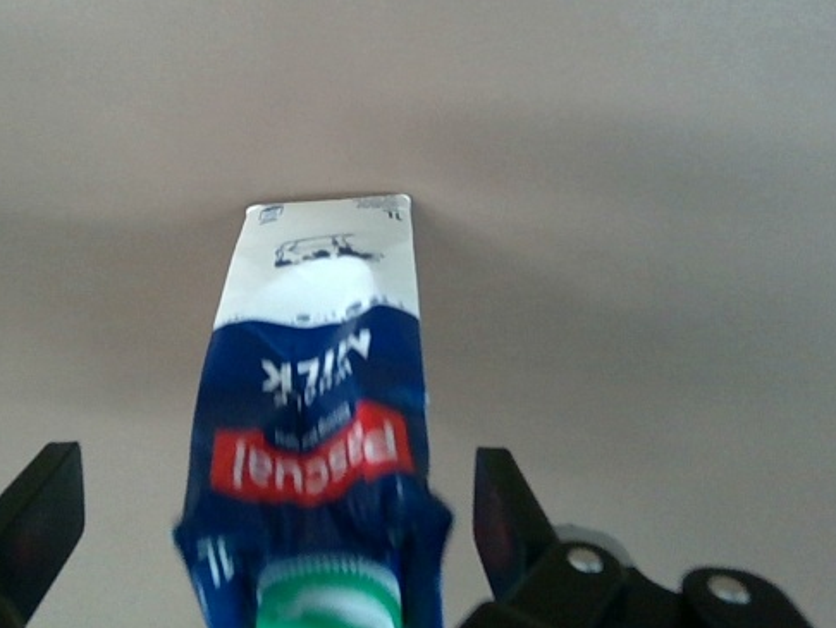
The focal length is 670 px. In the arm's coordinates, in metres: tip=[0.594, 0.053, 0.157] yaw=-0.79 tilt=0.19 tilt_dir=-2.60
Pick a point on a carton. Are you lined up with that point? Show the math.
Carton: pixel (317, 372)
Where the gripper would land: (285, 463)
Offset right in the picture ≈ 0.008 m
Offset up in the picture ≈ 0.021 m
Picture right, in the arm's axes = (cos(yaw), sin(yaw)) = (cos(-0.79), sin(-0.79)) = (0.704, -0.710)
Picture up, in the arm's axes = (-sin(yaw), cos(yaw)) = (0.710, 0.704)
Move = offset right × picture right + offset up × picture up = 0.008 × (0.704, -0.710) + 0.021 × (0.710, 0.704) = (0.021, 0.009) m
Goal = tip + move = (0.594, 0.053) + (0.021, 0.009) = (0.615, 0.062) m
Length of the move = √(0.021² + 0.009²) = 0.023 m
Lined up (within 0.02 m)? 0.023 ≥ 0.02, so no
